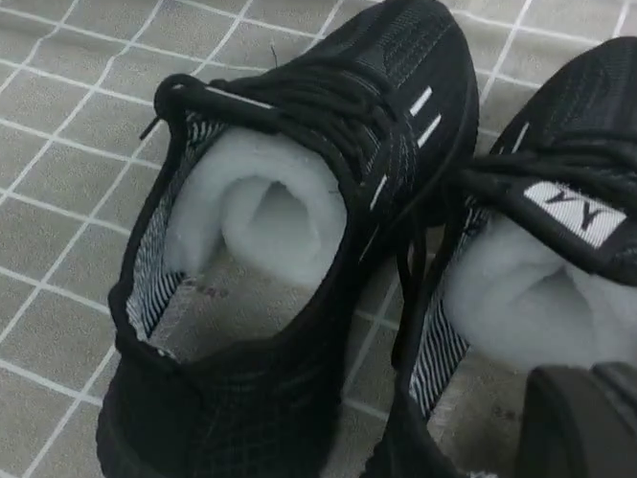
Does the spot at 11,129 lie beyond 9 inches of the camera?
yes
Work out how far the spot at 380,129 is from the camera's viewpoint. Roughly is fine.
around 12 inches
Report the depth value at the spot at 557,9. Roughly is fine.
around 18 inches
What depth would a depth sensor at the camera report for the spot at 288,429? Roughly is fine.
around 11 inches
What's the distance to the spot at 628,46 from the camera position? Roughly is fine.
around 15 inches
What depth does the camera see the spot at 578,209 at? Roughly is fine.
around 10 inches
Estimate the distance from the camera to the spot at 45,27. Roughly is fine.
around 19 inches
